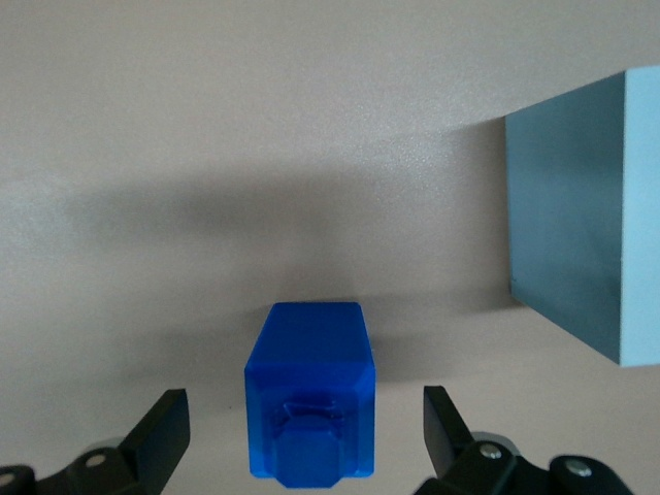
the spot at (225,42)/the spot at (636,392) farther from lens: spot at (636,392)
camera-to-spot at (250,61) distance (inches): 7
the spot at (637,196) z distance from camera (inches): 5
